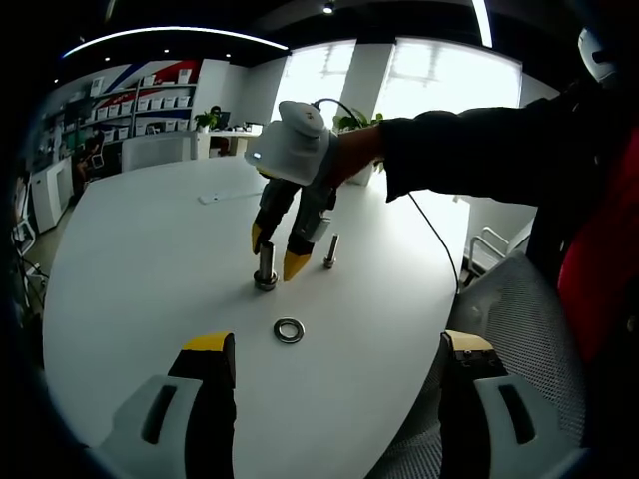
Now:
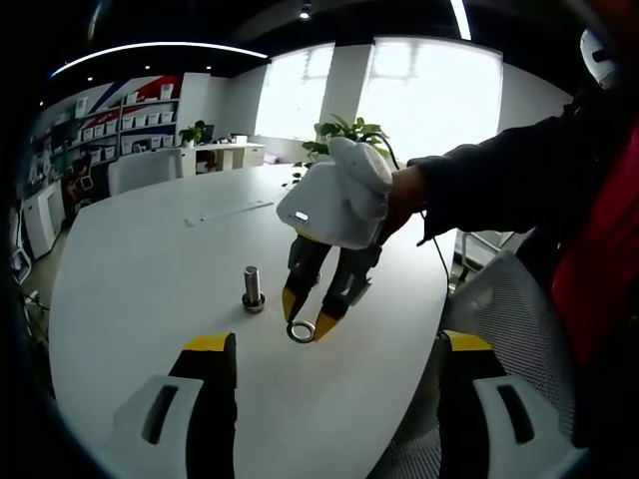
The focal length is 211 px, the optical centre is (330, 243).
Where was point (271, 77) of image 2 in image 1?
[290, 69]
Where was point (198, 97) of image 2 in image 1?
[215, 84]
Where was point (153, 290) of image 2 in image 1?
[159, 263]
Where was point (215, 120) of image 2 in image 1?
[231, 107]
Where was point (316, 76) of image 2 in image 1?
[335, 71]
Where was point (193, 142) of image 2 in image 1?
[208, 127]
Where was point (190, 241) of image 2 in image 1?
[201, 219]
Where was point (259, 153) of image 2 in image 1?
hidden
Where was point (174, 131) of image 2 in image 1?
[189, 115]
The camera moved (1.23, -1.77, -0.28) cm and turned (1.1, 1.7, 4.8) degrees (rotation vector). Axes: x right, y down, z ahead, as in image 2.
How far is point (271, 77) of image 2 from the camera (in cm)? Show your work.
Match in image 1: (290, 69)
Lens distortion: too large to triangulate
Estimated depth: about 312.5 cm
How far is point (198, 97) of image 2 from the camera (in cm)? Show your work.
Match in image 1: (215, 84)
Lens distortion: too large to triangulate
Estimated depth: about 319.2 cm
